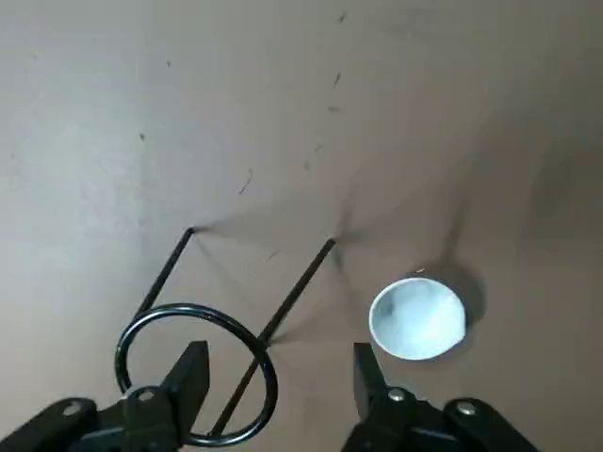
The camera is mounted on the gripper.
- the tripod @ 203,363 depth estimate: 13.8cm.
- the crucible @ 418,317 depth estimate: 27.2cm.
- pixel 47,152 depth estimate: 28.4cm.
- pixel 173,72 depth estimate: 25.2cm.
